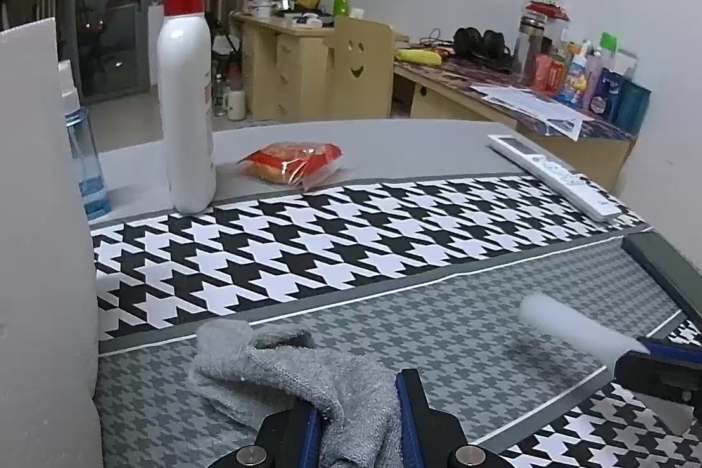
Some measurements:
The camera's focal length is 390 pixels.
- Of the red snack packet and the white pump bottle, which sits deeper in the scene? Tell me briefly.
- The red snack packet is the farther one.
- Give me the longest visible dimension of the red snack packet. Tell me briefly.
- 7.9 cm.
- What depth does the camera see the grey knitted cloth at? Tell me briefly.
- Roughly 10.1 cm.
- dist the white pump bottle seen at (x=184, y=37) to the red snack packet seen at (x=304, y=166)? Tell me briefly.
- roughly 14.2 cm
